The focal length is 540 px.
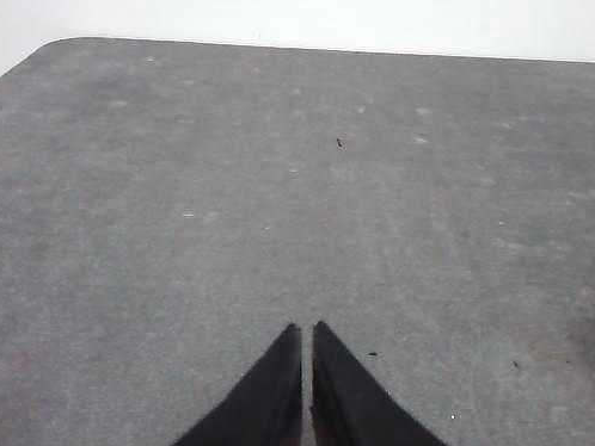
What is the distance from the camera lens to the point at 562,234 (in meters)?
0.38

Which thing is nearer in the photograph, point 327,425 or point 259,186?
point 327,425

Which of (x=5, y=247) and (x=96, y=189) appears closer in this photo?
(x=5, y=247)

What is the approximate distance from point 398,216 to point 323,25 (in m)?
0.40

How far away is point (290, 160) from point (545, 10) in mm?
460

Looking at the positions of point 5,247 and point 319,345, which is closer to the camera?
point 319,345

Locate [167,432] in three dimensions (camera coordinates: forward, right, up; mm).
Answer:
(238, -56, -90)

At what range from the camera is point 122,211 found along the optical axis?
0.38m

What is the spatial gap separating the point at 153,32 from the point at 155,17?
2.1 cm

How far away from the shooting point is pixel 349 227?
372 millimetres

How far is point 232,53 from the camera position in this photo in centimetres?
67.8

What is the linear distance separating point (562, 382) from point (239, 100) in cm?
39.7

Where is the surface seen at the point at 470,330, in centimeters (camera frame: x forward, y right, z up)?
(29.4, 9.3, -5.8)

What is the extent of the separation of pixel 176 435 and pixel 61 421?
0.05 m

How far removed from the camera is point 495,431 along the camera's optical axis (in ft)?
0.80

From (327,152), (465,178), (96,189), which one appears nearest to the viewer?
(96,189)

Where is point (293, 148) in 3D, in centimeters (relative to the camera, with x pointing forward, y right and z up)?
(46.9, -0.4, 6.5)

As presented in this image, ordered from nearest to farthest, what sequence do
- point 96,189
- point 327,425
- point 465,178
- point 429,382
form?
point 327,425 → point 429,382 → point 96,189 → point 465,178

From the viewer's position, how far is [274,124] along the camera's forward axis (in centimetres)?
50.8

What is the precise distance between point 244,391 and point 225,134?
0.41 meters

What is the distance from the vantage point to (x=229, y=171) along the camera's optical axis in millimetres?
429

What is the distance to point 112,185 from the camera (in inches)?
15.89

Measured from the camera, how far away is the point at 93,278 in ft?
1.04
